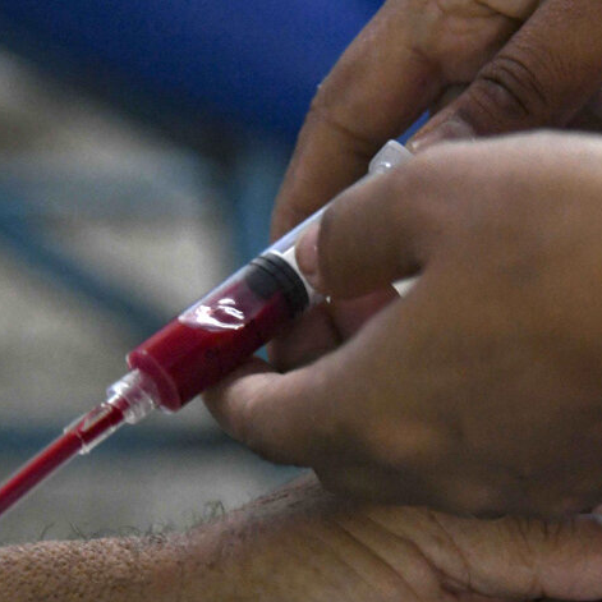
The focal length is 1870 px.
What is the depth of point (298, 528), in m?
0.478
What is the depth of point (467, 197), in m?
0.369
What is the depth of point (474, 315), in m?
0.365
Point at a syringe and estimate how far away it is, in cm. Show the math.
Position in the image: (228, 318)
Edge pixels: (129, 417), (408, 154)
Span in the image = √((408 − 129)² + (417 − 154)²) = 383 px
Physical span ≈ 8.8 cm
Distance from the camera = focal length × physical span ÷ span in the image = 1870 × 8.8 ÷ 383 = 43.0 cm
